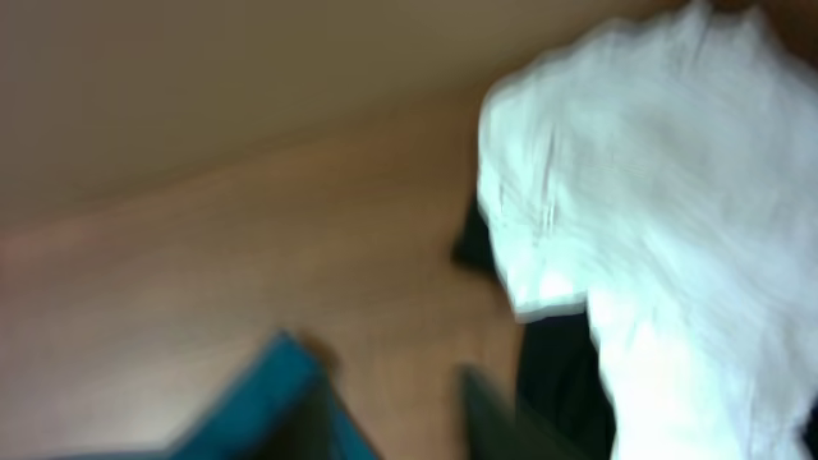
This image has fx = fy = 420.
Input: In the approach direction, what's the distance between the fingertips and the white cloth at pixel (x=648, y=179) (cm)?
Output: 30.4
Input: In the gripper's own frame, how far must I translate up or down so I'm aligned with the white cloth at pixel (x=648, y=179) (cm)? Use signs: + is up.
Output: -4.8
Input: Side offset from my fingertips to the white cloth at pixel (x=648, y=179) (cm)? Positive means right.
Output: 22.8
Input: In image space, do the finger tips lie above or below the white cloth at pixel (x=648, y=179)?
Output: below
